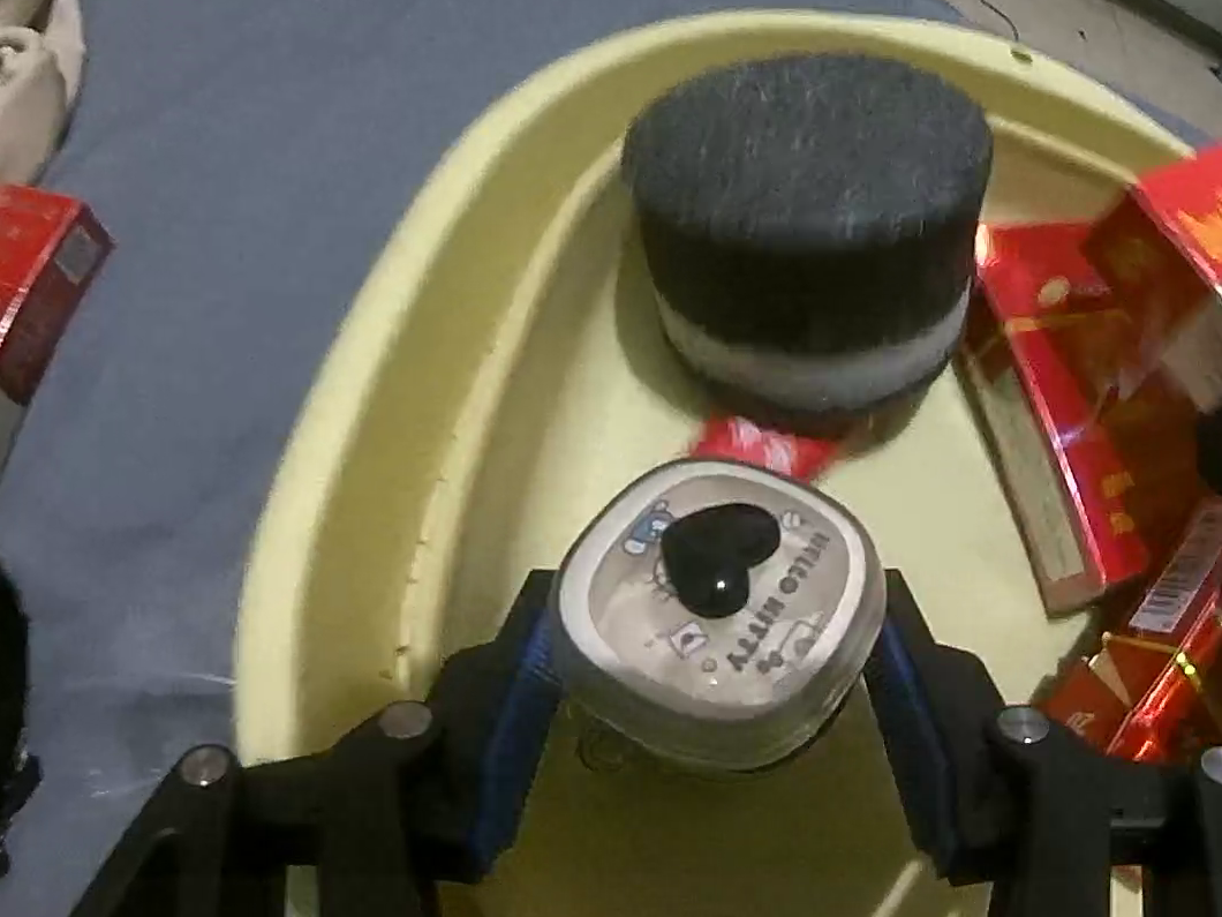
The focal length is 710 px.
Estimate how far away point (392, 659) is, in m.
0.098
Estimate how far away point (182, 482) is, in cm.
12.3
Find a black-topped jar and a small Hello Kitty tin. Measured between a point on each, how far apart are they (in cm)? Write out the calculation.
Black-topped jar: pixel (811, 227), depth: about 10.5 cm
Small Hello Kitty tin: pixel (719, 594), depth: about 8.7 cm
Gap across the image: about 5.2 cm
Depth gap = 10.5 - 8.7 = 1.8 cm
Distance = sqrt(gap across the image^2 + depth gap^2) = sqrt(5.2^2 + 1.8^2) = 5.5 cm
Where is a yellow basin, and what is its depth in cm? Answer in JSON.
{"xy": [488, 200], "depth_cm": 12.3}
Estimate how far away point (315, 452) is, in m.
0.099
